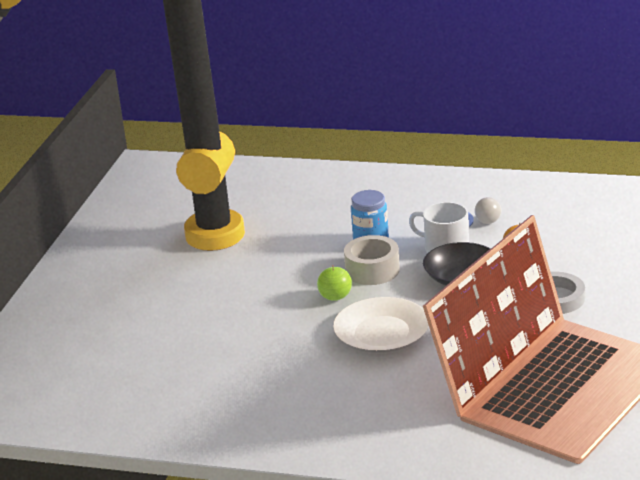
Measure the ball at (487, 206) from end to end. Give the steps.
Actual size ≈ 5.1 cm
Edges: (487, 197), (487, 223)
Size in the image = 223 - 197 = 26 px
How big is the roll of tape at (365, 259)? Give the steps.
Actual size ≈ 9.9 cm
Edges: (345, 261), (398, 258)
Size in the image = sqrt((398 - 345)^2 + (261 - 258)^2) = 53 px
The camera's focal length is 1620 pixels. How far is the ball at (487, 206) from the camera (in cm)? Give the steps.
Distance from the camera = focal length * actual size / size in the image = 1620 * 5.1 / 26 = 317.8 cm
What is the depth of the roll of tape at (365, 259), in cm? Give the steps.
Distance from the camera = focal length * actual size / size in the image = 1620 * 9.9 / 53 = 302.6 cm
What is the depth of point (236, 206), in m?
3.349
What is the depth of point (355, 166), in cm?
346.0
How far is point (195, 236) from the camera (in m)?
3.192
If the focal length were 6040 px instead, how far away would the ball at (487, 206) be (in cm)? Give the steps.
Distance from the camera = focal length * actual size / size in the image = 6040 * 5.1 / 26 = 1184.8 cm
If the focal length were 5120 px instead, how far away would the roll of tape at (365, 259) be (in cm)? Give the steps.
Distance from the camera = focal length * actual size / size in the image = 5120 * 9.9 / 53 = 956.4 cm
